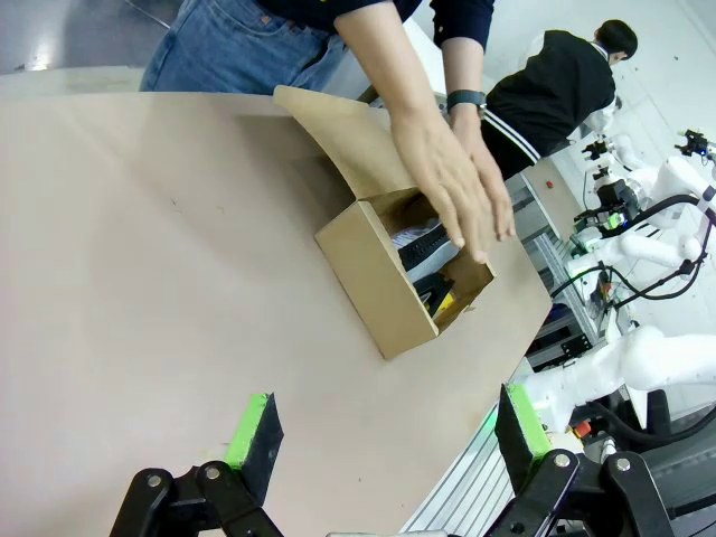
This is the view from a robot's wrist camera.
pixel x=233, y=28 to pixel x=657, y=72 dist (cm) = 325
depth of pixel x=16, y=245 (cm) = 26
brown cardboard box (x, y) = x=375, y=279
